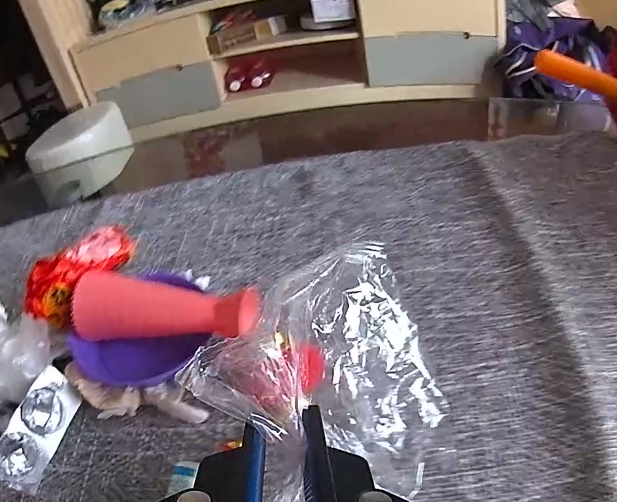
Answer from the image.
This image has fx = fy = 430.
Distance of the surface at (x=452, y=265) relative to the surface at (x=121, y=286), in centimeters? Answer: 17.4cm
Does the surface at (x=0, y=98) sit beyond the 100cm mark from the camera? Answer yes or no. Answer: yes
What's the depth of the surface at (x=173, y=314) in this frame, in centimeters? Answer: Its depth is about 18.5cm.
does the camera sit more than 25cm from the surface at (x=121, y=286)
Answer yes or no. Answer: no
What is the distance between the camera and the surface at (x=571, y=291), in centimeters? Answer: Somewhere near 20.0cm.
